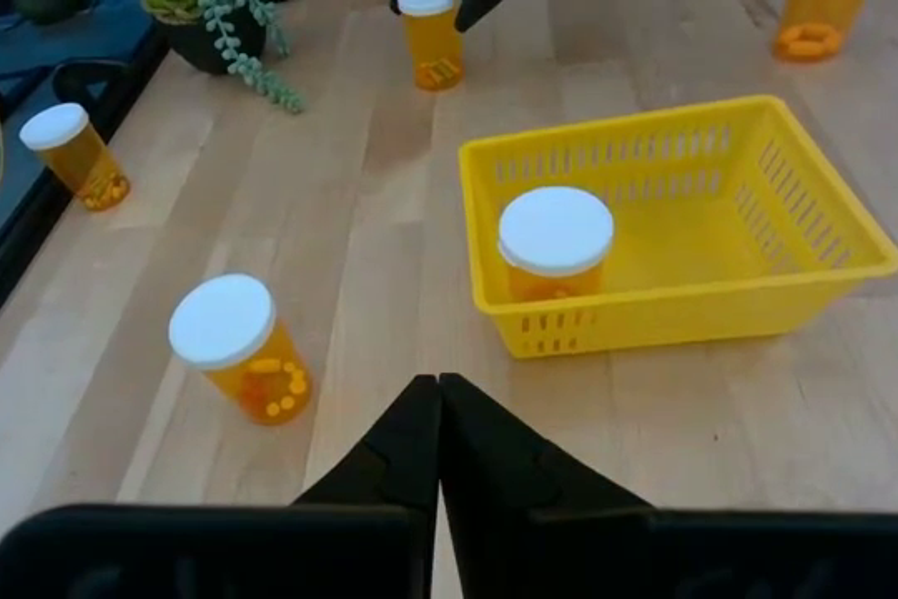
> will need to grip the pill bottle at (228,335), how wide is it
40 mm
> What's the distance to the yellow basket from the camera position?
268 mm
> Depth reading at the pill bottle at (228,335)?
218 mm
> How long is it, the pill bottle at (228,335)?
76 mm
